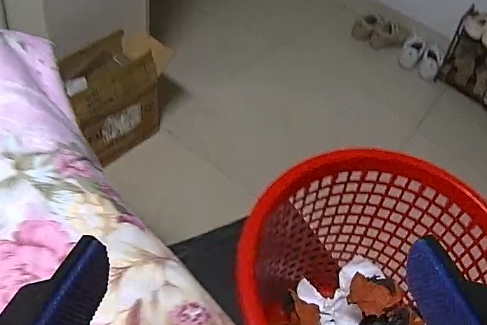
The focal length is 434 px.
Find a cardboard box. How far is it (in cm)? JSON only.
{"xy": [114, 99], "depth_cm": 102.0}
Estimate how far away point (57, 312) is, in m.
0.079
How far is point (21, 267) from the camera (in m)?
0.193
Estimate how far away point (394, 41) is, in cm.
173.7
